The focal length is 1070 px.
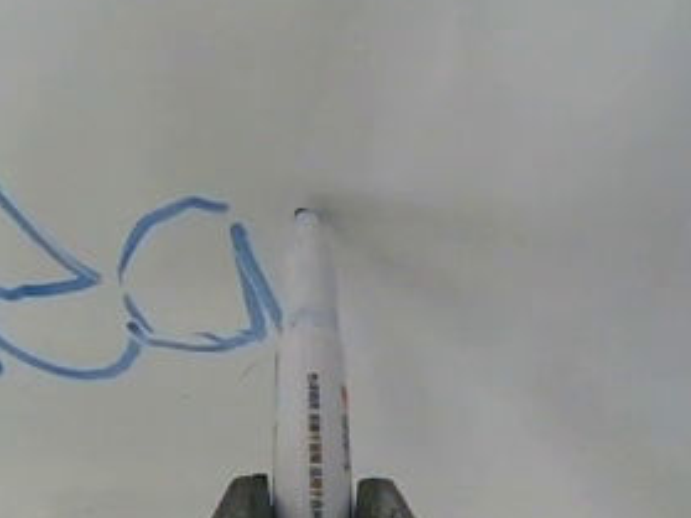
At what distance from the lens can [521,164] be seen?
6.88 inches

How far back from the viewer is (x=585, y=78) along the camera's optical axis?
164 mm

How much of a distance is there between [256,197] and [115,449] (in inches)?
3.20

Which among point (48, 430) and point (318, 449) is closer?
point (318, 449)

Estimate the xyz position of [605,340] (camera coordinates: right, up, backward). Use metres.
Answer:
(0.048, -0.015, -0.199)

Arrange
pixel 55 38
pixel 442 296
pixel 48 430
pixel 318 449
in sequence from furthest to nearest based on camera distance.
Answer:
pixel 48 430
pixel 442 296
pixel 55 38
pixel 318 449

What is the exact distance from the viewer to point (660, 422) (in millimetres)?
212

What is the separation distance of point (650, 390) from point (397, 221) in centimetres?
6.3

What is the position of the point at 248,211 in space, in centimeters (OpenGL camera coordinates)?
(-1.7, 0.8, -18.7)

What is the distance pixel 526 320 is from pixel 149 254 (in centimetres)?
7.0

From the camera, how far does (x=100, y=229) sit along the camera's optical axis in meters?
0.193

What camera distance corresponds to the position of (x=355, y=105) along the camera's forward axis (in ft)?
0.559

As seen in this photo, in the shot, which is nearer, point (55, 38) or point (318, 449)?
point (318, 449)

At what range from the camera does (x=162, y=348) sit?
212mm

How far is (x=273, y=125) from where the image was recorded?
0.174m

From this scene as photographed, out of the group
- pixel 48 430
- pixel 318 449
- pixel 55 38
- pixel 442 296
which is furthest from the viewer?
pixel 48 430

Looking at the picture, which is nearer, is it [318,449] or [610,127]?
[318,449]

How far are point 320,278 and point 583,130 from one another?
0.047m

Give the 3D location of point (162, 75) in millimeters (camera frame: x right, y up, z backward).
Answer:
(-28, 28, -170)

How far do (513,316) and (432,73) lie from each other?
5.3cm

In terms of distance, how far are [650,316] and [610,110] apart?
1.78 inches

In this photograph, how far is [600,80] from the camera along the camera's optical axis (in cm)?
16.4

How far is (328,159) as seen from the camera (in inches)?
6.98
